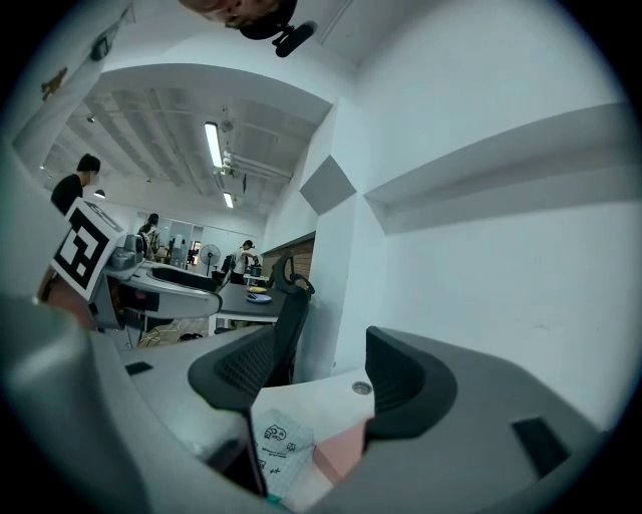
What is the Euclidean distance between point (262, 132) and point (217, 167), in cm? 148.5 centimetres.
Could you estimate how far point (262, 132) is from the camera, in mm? 2120 millimetres.
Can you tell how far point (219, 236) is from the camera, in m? 4.316 metres.
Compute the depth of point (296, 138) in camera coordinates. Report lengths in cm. 219.4 centimetres.
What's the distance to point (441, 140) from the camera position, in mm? 308 millimetres.
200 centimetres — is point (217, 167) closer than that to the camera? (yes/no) No.
